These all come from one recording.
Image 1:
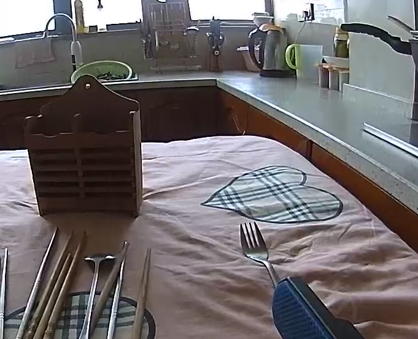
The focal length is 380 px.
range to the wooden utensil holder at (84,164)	0.443 m
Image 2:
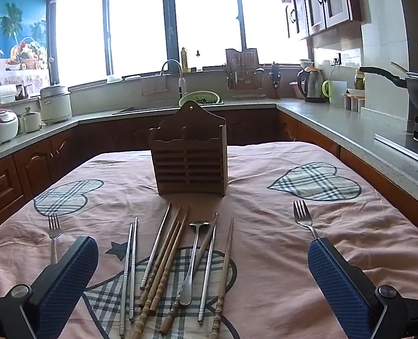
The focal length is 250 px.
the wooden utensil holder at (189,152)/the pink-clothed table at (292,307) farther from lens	the wooden utensil holder
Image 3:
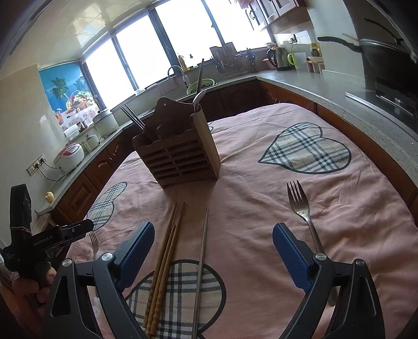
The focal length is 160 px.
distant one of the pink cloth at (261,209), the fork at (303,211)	the pink cloth
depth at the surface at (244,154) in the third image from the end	0.694 m
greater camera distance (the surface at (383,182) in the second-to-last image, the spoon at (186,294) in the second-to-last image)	the surface at (383,182) in the second-to-last image
